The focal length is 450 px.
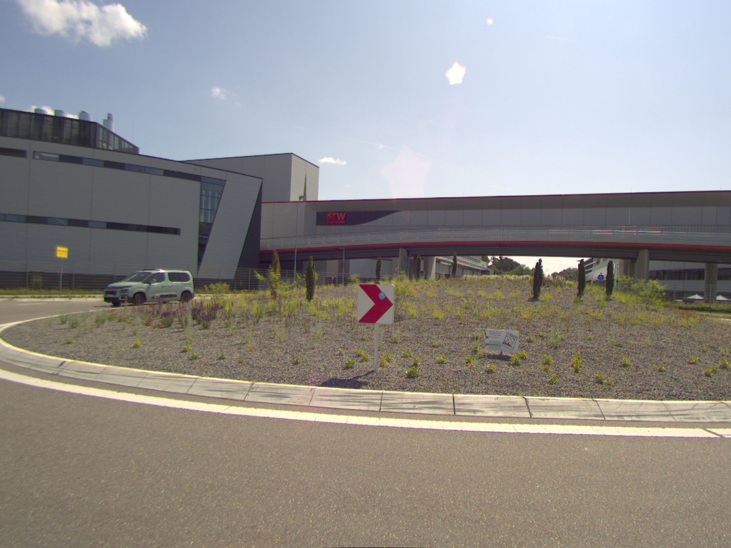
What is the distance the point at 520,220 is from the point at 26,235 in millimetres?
55090

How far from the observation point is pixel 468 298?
1207cm

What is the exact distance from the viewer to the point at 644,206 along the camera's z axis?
174 feet

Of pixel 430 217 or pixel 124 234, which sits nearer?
pixel 124 234

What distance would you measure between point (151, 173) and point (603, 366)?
5217cm

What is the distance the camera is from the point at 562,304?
12081 mm

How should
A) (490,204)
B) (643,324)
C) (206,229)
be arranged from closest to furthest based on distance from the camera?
(643,324), (206,229), (490,204)

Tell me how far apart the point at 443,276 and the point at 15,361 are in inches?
742

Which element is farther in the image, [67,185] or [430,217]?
[430,217]

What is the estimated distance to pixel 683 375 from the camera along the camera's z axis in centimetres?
594

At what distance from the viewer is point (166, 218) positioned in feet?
166

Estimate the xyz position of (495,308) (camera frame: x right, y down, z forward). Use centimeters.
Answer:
(308, 80, 1061)

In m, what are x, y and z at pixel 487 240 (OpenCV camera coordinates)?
(13.68, -3.58, 50.09)

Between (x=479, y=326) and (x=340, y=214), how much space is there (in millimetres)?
60522

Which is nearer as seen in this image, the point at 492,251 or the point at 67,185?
the point at 67,185

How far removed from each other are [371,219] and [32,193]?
39.6 metres

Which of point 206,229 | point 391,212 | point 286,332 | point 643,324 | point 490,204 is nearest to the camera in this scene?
point 286,332

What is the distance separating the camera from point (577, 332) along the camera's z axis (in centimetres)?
838

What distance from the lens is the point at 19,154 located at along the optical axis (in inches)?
1758

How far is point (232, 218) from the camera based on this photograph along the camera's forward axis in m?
55.2

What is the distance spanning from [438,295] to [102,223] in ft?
148

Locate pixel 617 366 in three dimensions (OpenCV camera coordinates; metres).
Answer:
(3.64, 1.28, 6.38)

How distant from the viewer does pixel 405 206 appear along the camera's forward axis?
64.3m
